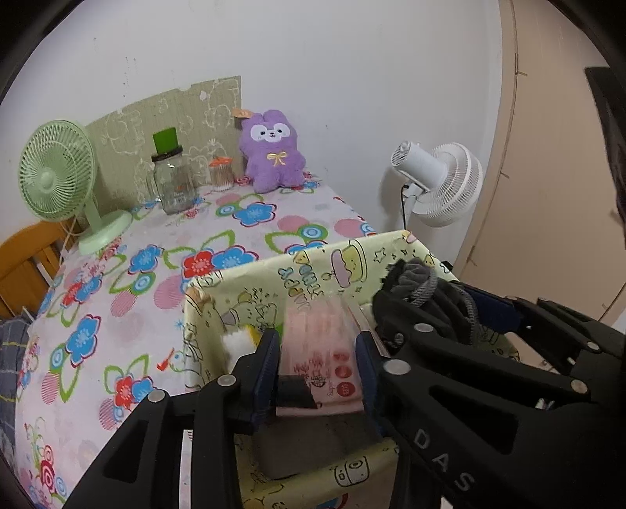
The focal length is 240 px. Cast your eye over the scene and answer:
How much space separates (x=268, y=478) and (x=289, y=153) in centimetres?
55.0

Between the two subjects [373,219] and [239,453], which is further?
[373,219]

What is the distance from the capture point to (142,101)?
351 mm

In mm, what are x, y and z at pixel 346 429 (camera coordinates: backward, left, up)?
(-164, -25, -126)

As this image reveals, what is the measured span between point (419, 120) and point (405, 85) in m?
0.140

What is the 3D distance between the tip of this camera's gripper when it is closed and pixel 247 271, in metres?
0.073

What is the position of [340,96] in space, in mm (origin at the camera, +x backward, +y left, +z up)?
(-532, -68, 490)

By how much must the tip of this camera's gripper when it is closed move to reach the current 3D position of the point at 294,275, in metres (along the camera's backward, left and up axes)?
(-0.055, 0.016, 0.033)

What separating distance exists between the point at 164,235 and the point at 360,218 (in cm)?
36.9

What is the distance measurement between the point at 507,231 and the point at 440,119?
584 mm

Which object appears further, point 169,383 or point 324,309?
point 169,383

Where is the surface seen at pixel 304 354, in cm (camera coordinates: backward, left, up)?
(-11.2, 0.5, -3.9)

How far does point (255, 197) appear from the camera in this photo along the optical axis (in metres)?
0.483

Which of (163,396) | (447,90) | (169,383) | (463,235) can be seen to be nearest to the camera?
(163,396)

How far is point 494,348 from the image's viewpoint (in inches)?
5.01

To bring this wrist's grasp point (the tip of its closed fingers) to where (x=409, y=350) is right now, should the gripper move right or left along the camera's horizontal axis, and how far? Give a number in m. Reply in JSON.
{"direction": "right", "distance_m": 0.033}

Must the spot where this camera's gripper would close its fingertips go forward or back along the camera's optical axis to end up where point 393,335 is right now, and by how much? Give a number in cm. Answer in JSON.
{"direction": "back", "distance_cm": 3.4}

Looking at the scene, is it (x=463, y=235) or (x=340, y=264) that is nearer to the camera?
(x=340, y=264)

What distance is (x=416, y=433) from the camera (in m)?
0.044

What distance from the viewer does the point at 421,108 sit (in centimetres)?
61.7

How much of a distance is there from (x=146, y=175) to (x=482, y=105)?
125.6cm

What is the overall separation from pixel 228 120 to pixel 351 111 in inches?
13.54

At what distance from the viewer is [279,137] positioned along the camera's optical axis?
0.470 meters

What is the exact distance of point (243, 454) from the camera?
11.1 centimetres

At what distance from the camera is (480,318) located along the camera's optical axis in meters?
0.113

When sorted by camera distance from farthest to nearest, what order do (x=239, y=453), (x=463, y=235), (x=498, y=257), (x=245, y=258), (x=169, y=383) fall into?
(x=463, y=235)
(x=498, y=257)
(x=245, y=258)
(x=169, y=383)
(x=239, y=453)

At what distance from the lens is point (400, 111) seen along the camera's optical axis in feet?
2.001
